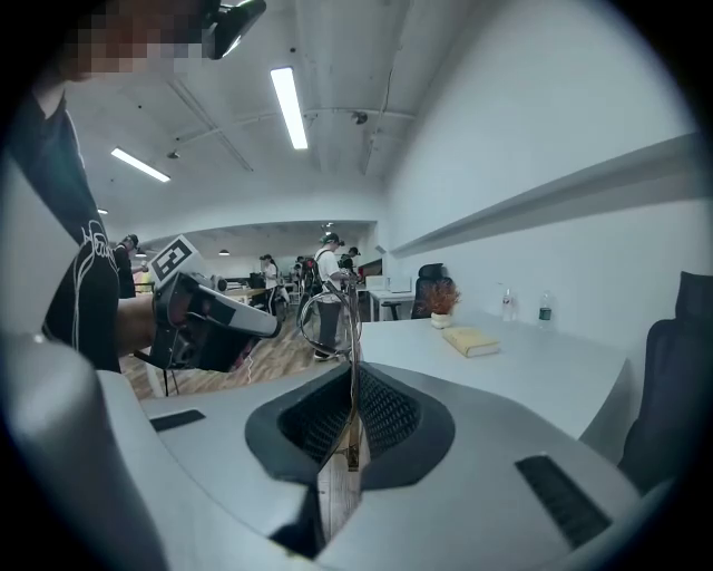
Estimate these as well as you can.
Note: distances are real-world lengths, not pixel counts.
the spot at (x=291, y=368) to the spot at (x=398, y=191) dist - 9.7 ft.
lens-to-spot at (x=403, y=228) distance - 7.9 ft.
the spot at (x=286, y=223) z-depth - 10.4 ft.
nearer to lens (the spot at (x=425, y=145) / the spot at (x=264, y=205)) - The spot at (x=425, y=145).
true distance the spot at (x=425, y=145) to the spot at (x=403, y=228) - 3.8 ft.
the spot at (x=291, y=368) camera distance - 5.7 ft.
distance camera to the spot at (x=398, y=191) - 8.2 ft.
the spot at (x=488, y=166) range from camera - 2.6 ft.
